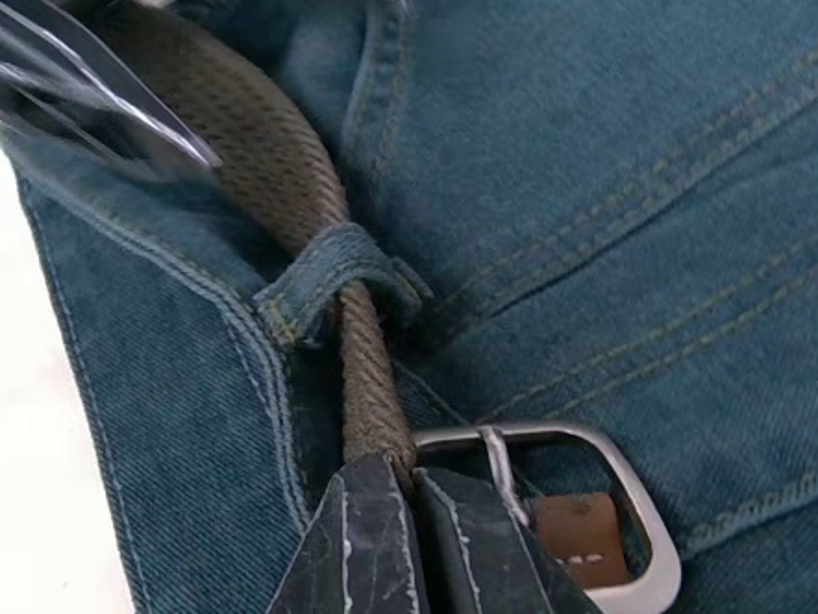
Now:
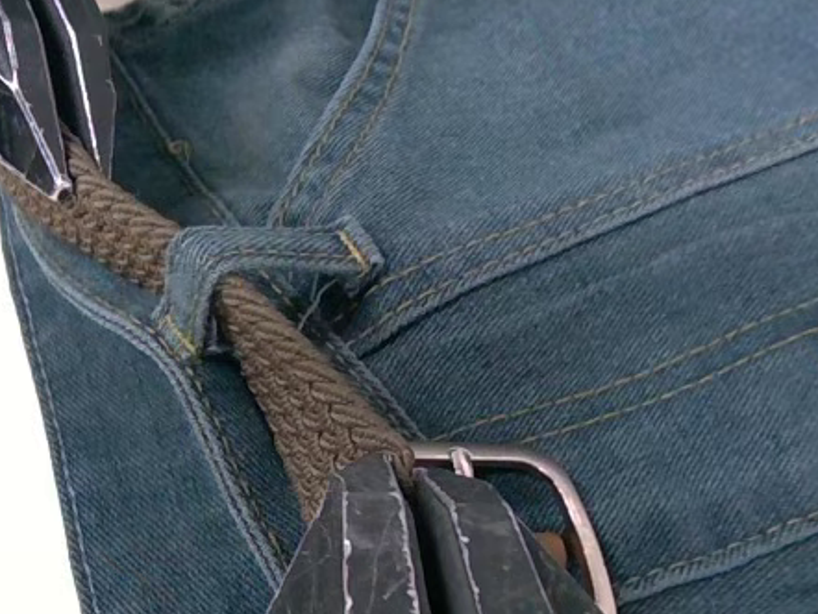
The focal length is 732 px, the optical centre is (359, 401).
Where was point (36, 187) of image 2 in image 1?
moved
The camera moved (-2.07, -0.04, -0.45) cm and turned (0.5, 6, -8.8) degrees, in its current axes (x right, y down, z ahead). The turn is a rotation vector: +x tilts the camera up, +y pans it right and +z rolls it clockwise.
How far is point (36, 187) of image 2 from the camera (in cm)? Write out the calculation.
Match in image 1: it moved, so can't triangulate
Depth by eye: about 14.8 cm
